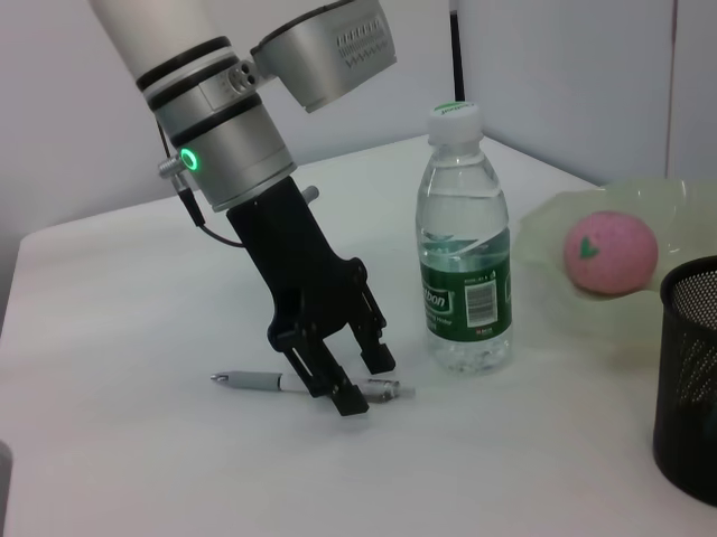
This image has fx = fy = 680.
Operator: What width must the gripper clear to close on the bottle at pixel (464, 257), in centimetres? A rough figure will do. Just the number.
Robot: 6
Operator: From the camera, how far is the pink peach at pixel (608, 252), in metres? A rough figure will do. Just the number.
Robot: 0.50
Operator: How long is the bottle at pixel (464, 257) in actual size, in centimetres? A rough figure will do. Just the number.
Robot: 18
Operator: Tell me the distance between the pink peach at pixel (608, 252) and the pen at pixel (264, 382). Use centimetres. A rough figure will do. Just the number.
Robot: 27
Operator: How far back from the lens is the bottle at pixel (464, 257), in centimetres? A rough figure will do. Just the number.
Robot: 42
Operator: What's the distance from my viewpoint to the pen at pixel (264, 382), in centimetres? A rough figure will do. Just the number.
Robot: 48
